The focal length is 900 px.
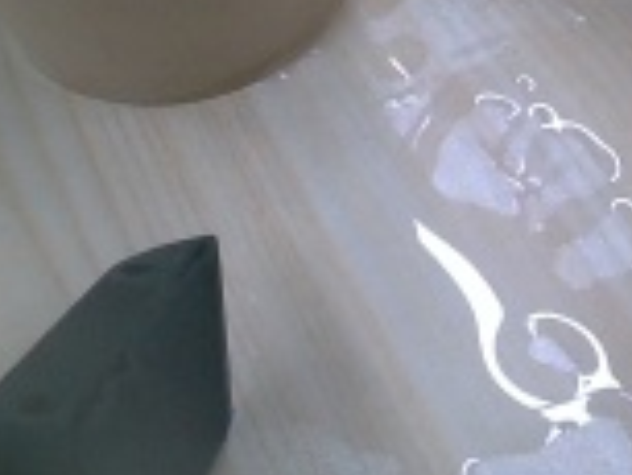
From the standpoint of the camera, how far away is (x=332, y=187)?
12.2 cm

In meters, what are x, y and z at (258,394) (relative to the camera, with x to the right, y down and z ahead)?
(-0.006, 0.019, 0.108)

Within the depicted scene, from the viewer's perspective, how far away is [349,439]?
104 mm

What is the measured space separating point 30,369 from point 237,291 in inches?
1.79

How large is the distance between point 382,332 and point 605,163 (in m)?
0.04

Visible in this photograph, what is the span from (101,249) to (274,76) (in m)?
0.04

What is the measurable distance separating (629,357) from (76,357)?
64 mm

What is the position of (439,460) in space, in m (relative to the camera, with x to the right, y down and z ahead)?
(0.014, 0.025, 0.101)

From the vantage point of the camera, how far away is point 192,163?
12.7cm

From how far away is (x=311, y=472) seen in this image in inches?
4.04

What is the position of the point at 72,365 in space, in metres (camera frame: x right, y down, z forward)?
(-0.018, 0.010, 0.072)

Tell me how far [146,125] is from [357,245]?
3.7cm

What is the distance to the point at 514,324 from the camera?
0.11 metres

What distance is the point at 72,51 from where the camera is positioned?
0.13 metres

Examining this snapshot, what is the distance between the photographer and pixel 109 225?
0.12 m

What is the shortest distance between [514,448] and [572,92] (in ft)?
0.17

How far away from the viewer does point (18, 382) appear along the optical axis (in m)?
0.07

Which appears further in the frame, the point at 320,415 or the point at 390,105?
the point at 390,105

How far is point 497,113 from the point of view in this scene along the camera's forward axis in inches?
4.91

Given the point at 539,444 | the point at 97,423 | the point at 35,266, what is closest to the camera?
the point at 97,423

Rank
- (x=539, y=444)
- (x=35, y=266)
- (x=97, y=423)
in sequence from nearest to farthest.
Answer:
(x=97, y=423) < (x=539, y=444) < (x=35, y=266)

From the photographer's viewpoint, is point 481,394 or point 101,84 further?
point 101,84
